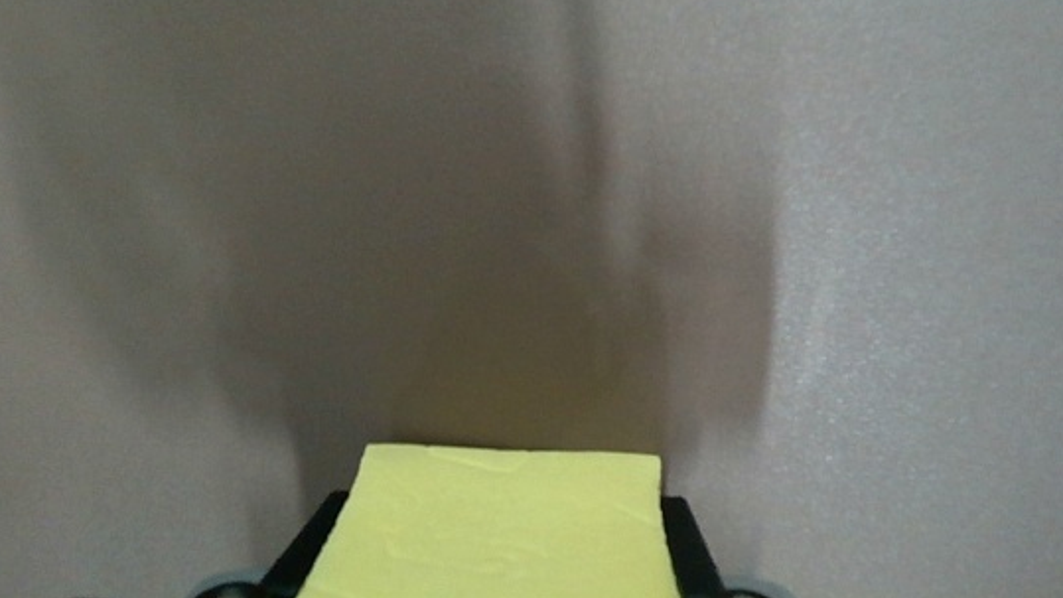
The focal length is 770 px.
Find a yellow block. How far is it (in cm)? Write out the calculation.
Pixel: (492, 589)
Edges: (302, 588), (675, 588)
Apparent size = 675 - 302 = 373 px
True size: about 5.8 cm
Distance = focal length * true size / apparent size = 770 * 5.8 / 373 = 12.0 cm
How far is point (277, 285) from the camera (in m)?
0.15
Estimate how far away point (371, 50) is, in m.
0.14
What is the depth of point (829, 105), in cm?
13.4
